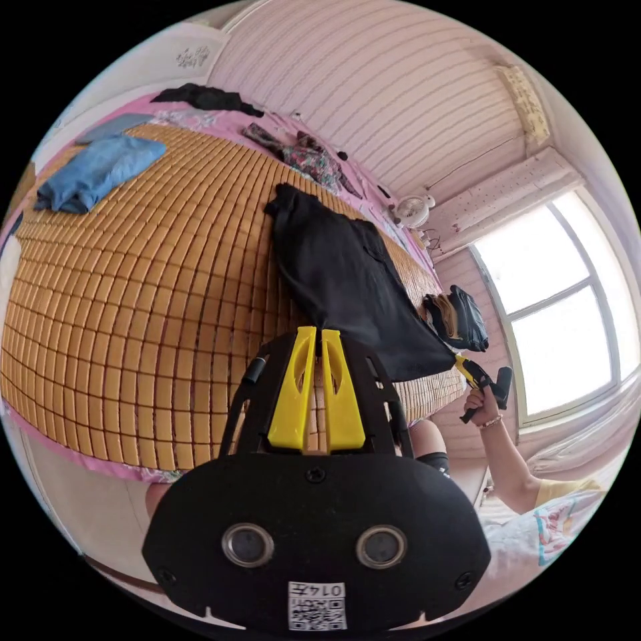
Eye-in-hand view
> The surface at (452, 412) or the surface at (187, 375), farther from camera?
The surface at (452, 412)
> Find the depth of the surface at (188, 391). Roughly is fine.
19 cm
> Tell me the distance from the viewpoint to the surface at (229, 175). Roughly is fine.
35 cm
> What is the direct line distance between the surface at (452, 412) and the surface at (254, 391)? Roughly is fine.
218 cm
